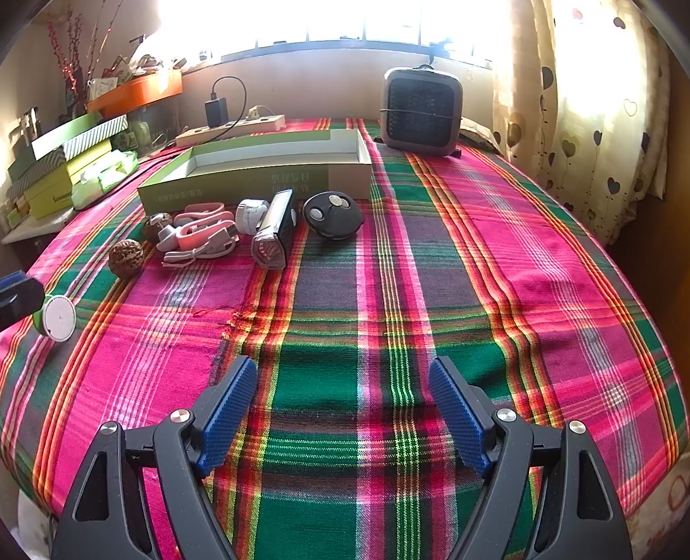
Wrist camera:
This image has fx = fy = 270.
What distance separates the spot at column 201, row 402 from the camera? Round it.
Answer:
Estimated at 7 cm.
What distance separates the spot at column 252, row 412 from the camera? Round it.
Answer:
Estimated at 10 cm.
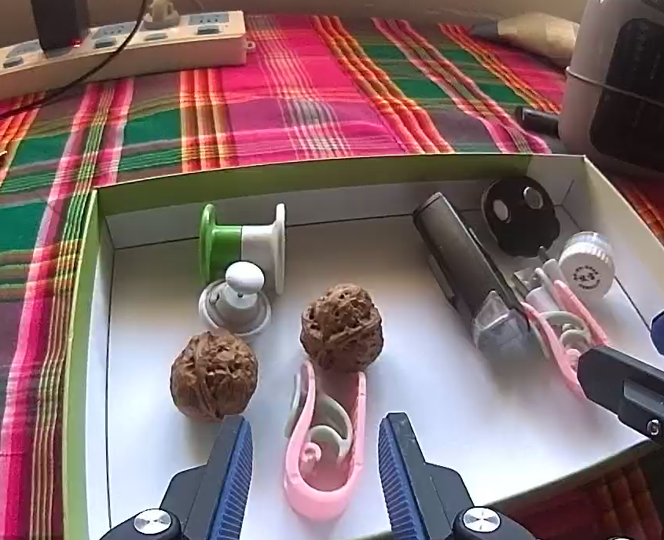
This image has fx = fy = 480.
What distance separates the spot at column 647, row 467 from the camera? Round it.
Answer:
Estimated at 15 cm.
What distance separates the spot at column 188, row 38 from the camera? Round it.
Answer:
Estimated at 33 cm.
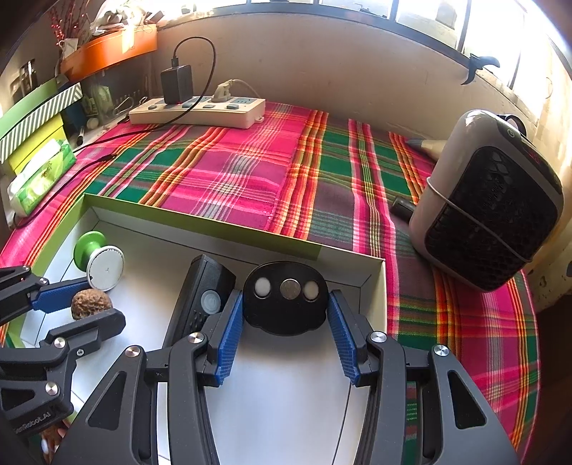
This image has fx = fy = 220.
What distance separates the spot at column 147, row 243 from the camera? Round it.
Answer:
Estimated at 15 cm.
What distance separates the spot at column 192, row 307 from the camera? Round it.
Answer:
Estimated at 10 cm.
